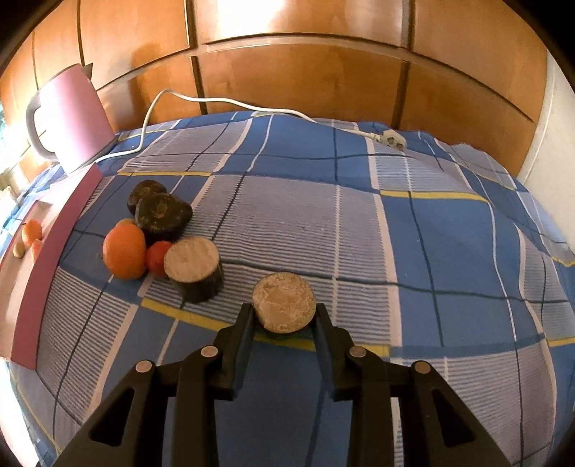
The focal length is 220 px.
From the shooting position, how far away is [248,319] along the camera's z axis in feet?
0.324

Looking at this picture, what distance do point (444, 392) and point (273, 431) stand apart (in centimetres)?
7.9

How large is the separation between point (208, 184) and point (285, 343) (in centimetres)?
17.1

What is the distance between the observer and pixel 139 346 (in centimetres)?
10.7

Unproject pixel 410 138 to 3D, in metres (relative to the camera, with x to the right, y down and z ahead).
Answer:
(0.222, -0.197, 0.301)

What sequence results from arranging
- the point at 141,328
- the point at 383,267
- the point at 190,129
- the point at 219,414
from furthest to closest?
the point at 190,129
the point at 383,267
the point at 141,328
the point at 219,414

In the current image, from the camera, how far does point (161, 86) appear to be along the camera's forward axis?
322 mm

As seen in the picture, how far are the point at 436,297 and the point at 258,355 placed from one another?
0.125m

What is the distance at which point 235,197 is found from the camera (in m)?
0.195

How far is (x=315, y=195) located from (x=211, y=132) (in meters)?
0.219

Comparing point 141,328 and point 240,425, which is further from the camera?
point 141,328

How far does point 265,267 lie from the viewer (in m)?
0.147

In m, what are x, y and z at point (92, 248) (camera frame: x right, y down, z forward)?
(-0.187, -0.003, 0.157)

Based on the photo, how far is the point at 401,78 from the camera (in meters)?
0.253

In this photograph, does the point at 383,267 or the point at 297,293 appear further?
the point at 383,267

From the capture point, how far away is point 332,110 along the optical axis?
33.5 centimetres

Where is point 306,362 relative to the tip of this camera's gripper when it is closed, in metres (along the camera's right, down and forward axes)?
(0.012, 0.023, -0.023)

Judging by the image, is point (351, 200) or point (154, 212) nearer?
point (154, 212)

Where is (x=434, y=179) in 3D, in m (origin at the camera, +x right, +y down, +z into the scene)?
(0.155, -0.074, 0.179)

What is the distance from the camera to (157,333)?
0.114m

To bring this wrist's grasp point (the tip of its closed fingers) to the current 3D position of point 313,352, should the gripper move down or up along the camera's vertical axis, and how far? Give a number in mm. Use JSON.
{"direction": "down", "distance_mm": 18}

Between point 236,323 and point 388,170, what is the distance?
20.5cm

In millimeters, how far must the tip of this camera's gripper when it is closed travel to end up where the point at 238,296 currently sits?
30

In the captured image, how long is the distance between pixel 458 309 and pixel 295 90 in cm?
39.7

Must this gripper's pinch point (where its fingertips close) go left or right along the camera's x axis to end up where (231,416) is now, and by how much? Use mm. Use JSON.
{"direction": "left", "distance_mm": 27}

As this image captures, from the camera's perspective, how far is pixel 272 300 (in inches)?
4.22

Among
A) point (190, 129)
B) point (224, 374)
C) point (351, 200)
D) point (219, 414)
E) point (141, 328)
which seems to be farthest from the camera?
point (190, 129)
